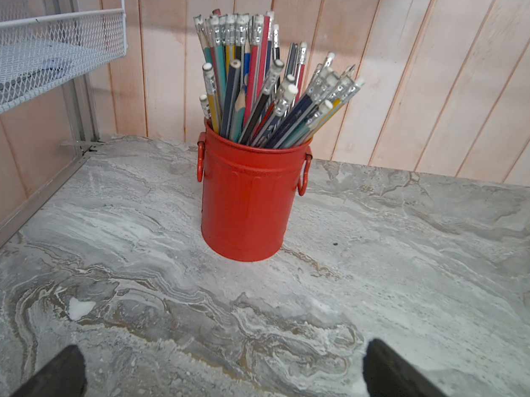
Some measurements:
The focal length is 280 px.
Left or right of the claw is the red pencil pot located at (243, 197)? Answer in JSON.
Answer:
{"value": "right"}
How far ahead along the tool axis is the red pencil pot from the TCP? Use millimetres. Answer in JSON.
Answer:
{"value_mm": 153}
